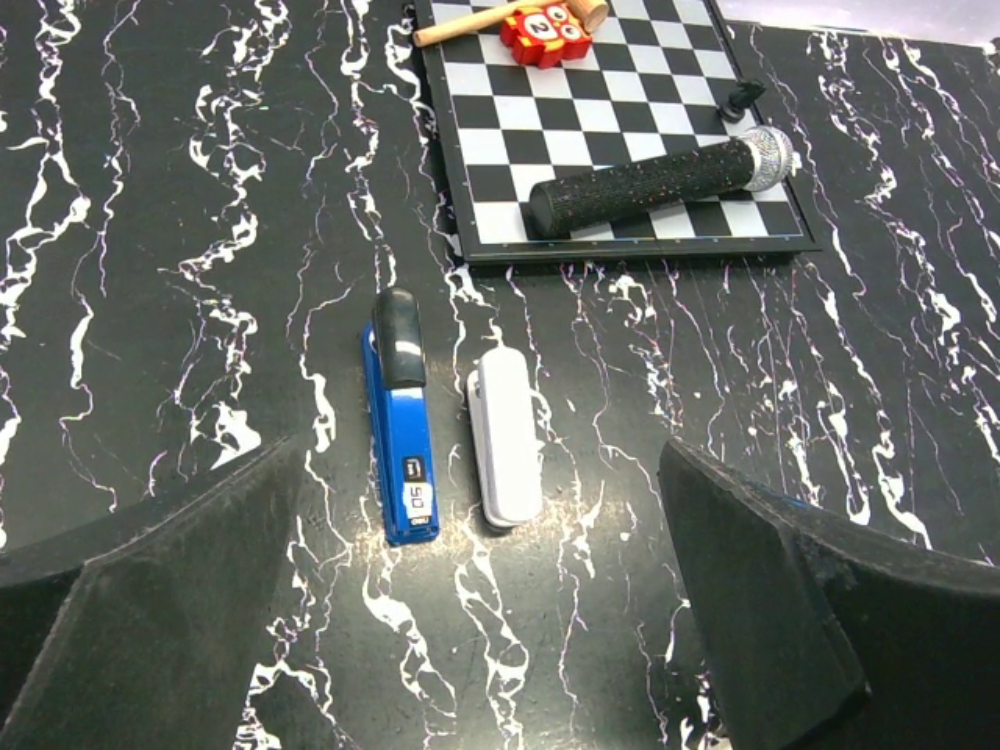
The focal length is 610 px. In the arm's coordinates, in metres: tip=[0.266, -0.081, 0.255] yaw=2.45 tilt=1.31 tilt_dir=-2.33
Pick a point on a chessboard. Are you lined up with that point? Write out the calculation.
Chessboard: pixel (519, 125)
Where the gripper would land if lowered straight down: (388, 574)
Error right in the picture ≈ 0.077 m
Error up in the picture ≈ 0.346 m
Picture right, in the arm's axes = (cos(yaw), sin(yaw)) = (cos(2.45), sin(2.45)) = (-0.770, 0.638)
Picture up, in the arm's axes = (-sin(yaw), cos(yaw)) = (-0.638, -0.770)
Move = error right * picture right + error up * picture up = 0.077 * (-0.770, 0.638) + 0.346 * (-0.638, -0.770) = (-0.280, -0.217) m
Target = tip + move = (0.266, -0.081) + (-0.280, -0.217) = (-0.014, -0.298) m
Distance to move = sqrt((-0.280)^2 + (-0.217)^2) = 0.354 m
Lined up (within 0.02 m)? 0.354 >= 0.02, so no
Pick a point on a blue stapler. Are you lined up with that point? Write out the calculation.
Blue stapler: pixel (391, 339)
Where the gripper would land if lowered straight down: (388, 574)
Error right in the picture ≈ -0.013 m
Error up in the picture ≈ 0.127 m
Picture right, in the arm's axes = (cos(yaw), sin(yaw)) = (cos(2.45), sin(2.45)) = (-0.770, 0.638)
Picture up, in the arm's axes = (-sin(yaw), cos(yaw)) = (-0.638, -0.770)
Move = error right * picture right + error up * picture up = -0.013 * (-0.770, 0.638) + 0.127 * (-0.638, -0.770) = (-0.071, -0.106) m
Target = tip + move = (0.266, -0.081) + (-0.071, -0.106) = (0.195, -0.187) m
Distance to move = sqrt((-0.071)^2 + (-0.106)^2) = 0.128 m
Lined up (within 0.02 m)? 0.128 >= 0.02, so no
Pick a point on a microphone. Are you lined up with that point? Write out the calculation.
Microphone: pixel (752, 163)
Where the gripper would land if lowered straight down: (388, 574)
Error right in the picture ≈ 0.255 m
Error up in the picture ≈ 0.310 m
Picture right, in the arm's axes = (cos(yaw), sin(yaw)) = (cos(2.45), sin(2.45)) = (-0.770, 0.638)
Picture up, in the arm's axes = (-sin(yaw), cos(yaw)) = (-0.638, -0.770)
Move = error right * picture right + error up * picture up = 0.255 * (-0.770, 0.638) + 0.310 * (-0.638, -0.770) = (-0.394, -0.076) m
Target = tip + move = (0.266, -0.081) + (-0.394, -0.076) = (-0.128, -0.157) m
Distance to move = sqrt((-0.394)^2 + (-0.076)^2) = 0.401 m
Lined up (within 0.02 m)? 0.401 >= 0.02, so no
